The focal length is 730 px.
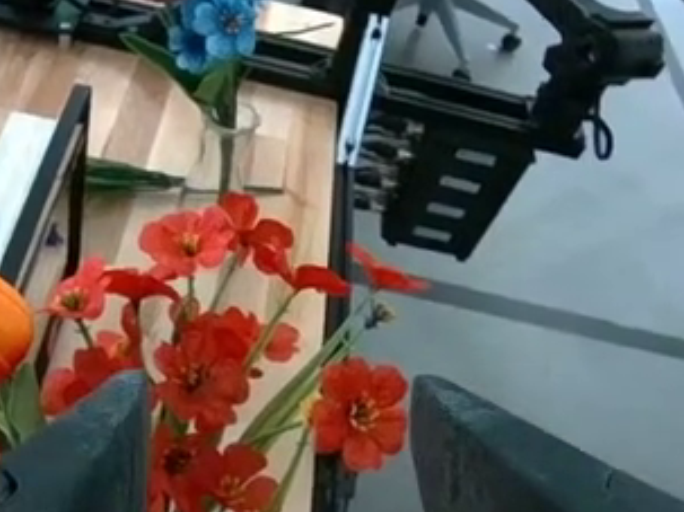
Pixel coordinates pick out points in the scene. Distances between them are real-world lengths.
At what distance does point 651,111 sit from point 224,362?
8.982 ft

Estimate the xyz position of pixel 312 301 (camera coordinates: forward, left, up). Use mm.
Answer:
(632, 27, -39)

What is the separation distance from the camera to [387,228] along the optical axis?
3.105 ft

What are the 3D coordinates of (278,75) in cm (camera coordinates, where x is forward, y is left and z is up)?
(82.5, 7.3, 20.1)

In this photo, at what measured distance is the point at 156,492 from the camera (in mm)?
225

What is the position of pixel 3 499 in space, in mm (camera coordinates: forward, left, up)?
(61, 30, -22)

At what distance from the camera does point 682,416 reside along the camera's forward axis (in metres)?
1.818

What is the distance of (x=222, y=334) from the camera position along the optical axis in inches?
9.97

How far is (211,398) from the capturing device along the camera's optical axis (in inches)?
9.59

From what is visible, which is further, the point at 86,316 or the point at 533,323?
the point at 533,323

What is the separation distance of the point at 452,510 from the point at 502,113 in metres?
0.819

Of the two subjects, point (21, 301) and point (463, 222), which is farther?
point (463, 222)

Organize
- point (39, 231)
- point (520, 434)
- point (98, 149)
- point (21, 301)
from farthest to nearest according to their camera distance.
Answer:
point (98, 149) → point (39, 231) → point (21, 301) → point (520, 434)

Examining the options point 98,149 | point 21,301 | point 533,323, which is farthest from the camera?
point 533,323

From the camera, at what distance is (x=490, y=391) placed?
66.35 inches

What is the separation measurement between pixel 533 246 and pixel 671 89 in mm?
1181

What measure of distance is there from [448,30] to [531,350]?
1268mm

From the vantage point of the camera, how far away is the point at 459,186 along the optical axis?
89.3 centimetres

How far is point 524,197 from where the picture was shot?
2.192m

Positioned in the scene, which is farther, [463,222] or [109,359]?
[463,222]

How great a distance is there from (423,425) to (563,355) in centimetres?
181.0

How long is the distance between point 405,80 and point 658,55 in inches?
9.81

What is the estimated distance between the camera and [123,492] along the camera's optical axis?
81 mm
